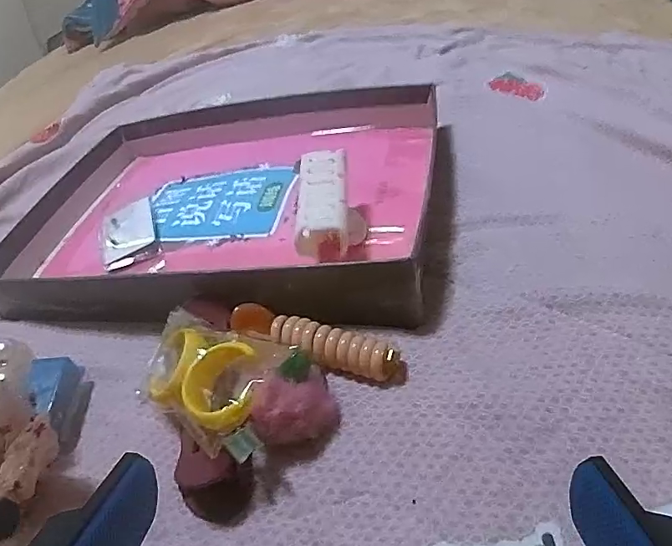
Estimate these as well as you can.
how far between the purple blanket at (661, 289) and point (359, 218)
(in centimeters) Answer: 17.5 centimeters or so.
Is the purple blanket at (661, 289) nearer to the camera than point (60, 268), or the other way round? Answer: The purple blanket at (661, 289) is closest.
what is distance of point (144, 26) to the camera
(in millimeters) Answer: Its depth is about 1265 millimeters.
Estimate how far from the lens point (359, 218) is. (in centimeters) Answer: It's about 30.6 centimeters away.
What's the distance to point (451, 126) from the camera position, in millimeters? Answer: Its depth is about 389 millimeters.
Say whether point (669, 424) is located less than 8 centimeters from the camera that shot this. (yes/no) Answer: no
